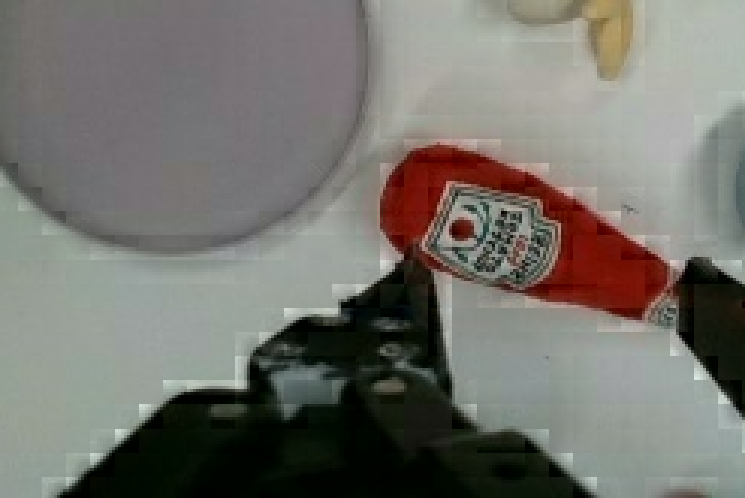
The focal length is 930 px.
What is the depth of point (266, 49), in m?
0.55
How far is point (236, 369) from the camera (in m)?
0.57
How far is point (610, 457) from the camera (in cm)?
58.1
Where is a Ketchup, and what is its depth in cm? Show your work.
Location: (529, 245)
Opposite edges: (516, 290), (551, 184)
Apparent span = √((551 − 516)² + (290 − 184)²) = 112 px
Real span ≈ 6.3 cm
Distance = focal length × real span / apparent span = 930 × 6.3 / 112 = 52.3 cm
